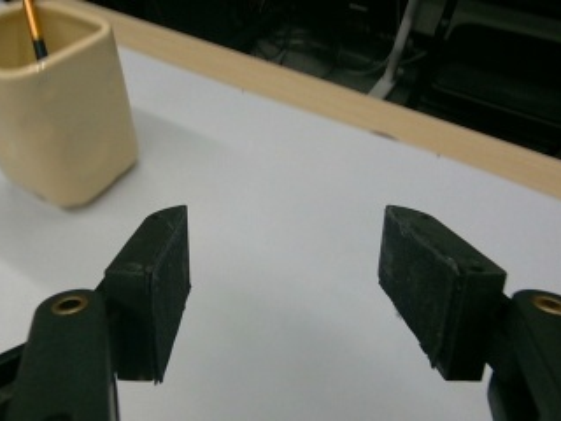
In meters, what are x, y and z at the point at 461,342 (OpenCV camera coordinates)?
(0.035, 0.025, 0.075)

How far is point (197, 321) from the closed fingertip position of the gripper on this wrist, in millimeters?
136

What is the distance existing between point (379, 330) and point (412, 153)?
0.588 feet

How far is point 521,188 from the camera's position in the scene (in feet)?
1.096

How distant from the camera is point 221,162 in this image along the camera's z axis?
31.9cm

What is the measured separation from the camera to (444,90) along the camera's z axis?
0.920 metres

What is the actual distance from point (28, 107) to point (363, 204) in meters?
0.234

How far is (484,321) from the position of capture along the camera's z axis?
74mm

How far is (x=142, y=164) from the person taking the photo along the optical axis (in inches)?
12.14

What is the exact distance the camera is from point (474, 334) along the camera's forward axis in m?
0.075

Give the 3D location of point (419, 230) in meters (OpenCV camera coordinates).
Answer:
(0.031, 0.005, 0.088)

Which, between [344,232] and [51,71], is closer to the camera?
[51,71]

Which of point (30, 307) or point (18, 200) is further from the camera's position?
point (18, 200)

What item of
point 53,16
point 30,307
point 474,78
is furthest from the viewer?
point 474,78

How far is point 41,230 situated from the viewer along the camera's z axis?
25.4 cm

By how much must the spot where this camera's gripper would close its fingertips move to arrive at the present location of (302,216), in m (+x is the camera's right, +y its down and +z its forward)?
(0.015, -0.004, 0.175)

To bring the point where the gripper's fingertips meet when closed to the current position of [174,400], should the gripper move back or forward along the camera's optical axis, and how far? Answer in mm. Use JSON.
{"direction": "forward", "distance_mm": 82}

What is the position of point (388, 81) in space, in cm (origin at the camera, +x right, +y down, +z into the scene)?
(43.9, -52.9, 159.5)

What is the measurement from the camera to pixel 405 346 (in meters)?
0.230

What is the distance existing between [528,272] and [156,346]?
28.4 centimetres

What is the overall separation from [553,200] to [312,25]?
176.4 cm

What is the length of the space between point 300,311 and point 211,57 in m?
0.368

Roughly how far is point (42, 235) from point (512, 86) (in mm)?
1001

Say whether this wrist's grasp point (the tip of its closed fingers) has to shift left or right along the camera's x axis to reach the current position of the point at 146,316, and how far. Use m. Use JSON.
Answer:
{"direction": "left", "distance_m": 0.026}

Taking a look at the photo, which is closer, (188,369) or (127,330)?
(127,330)

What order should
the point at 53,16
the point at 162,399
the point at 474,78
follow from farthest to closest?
1. the point at 474,78
2. the point at 53,16
3. the point at 162,399

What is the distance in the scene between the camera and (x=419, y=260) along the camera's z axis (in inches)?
3.33
